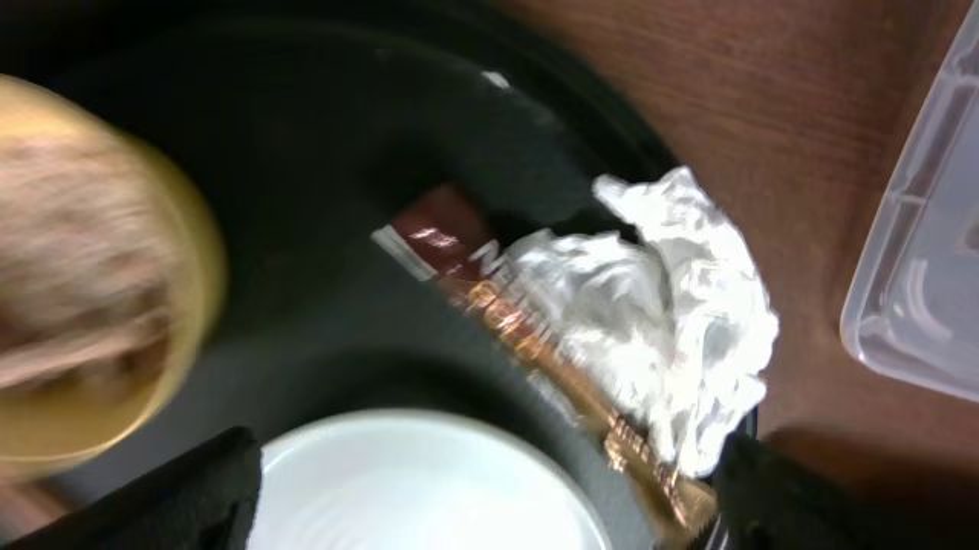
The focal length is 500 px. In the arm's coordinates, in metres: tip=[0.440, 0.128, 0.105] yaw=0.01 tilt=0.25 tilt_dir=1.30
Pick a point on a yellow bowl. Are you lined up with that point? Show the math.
Yellow bowl: pixel (63, 425)
Going straight down, the gripper lands at: (467, 308)
Error right in the image: about -0.137 m
Error up in the image: about -0.031 m
Image right, in the arm's axes = (cos(yaw), sin(yaw)) = (cos(0.01), sin(0.01)) = (1.000, 0.010)
Image up, in the arm's axes = (-sin(yaw), cos(yaw)) = (-0.010, 1.000)
Move = error right * image right + error up * image up = -0.137 * (1.000, 0.010) + (-0.031) * (-0.010, 1.000) = (-0.137, -0.032) m
Goal = tip + move = (0.440, 0.128) + (-0.137, -0.032) = (0.303, 0.096) m
Length of the move = sqrt((-0.137)^2 + (-0.032)^2) = 0.141 m
Lined up (within 0.02 m)? 0.141 >= 0.02, so no
